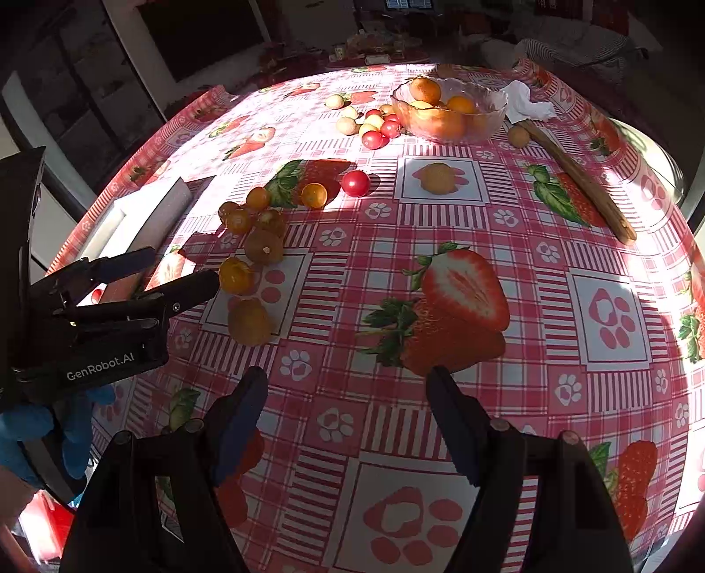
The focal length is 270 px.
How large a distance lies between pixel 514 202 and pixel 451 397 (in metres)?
0.170

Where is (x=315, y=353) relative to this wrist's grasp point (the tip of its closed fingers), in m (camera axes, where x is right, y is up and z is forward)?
(-0.018, 0.007, 0.020)

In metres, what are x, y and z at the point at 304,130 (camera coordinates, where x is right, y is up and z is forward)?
(-0.054, 0.226, 0.306)

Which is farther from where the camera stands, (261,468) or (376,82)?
(376,82)

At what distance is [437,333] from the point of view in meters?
0.139

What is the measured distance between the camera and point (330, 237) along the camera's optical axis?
0.190 meters

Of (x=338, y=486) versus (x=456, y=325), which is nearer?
(x=338, y=486)

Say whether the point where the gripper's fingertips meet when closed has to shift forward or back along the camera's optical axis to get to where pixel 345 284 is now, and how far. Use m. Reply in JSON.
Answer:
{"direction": "forward", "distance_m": 0.039}

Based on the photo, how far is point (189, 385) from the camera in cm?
15.4

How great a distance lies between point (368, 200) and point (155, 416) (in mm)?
231

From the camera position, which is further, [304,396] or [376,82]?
[376,82]

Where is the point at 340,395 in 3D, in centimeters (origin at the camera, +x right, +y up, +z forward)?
(-0.3, -4.9, 13.4)

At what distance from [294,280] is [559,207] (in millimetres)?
220

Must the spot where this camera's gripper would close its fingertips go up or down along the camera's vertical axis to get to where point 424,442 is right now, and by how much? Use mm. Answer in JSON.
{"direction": "down", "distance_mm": 31}

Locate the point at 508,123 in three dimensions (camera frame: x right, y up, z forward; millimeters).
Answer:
(200, 218, 236)

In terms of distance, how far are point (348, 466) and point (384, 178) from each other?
212mm

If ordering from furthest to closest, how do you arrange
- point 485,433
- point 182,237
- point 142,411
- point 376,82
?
point 376,82
point 182,237
point 142,411
point 485,433

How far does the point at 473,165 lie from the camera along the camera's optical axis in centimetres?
20.4

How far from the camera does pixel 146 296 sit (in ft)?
0.354

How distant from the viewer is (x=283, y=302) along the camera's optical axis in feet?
0.562

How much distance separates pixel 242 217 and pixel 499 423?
0.217 meters

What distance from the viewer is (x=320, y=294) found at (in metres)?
0.168

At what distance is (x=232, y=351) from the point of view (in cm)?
16.1

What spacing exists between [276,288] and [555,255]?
19.6 centimetres

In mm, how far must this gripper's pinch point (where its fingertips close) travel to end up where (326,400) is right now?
20

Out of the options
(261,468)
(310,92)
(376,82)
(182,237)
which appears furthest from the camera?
(310,92)

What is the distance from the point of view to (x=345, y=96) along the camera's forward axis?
14.01 inches
